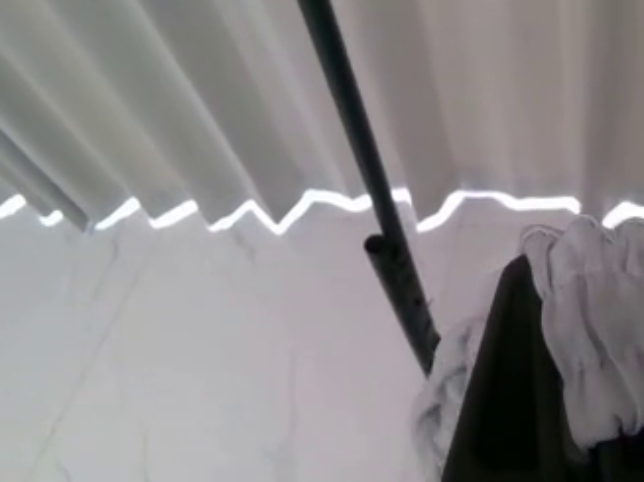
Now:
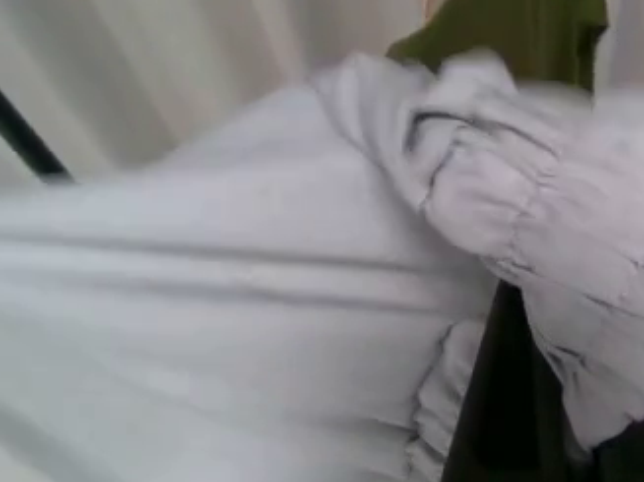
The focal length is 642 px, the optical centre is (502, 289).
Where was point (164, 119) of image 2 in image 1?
[439, 104]
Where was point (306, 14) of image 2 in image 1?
[602, 33]
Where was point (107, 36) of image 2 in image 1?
[415, 22]
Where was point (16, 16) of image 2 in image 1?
out of view
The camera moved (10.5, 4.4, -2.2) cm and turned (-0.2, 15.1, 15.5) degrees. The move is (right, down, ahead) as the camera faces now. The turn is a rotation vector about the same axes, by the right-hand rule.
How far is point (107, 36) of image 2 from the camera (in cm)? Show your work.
Match in image 1: (415, 22)
Lens distortion: too large to triangulate
Estimated depth ≈ 108.4 cm
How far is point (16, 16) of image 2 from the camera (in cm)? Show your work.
Match in image 1: out of view, so can't triangulate
Estimated depth ≈ 100.3 cm
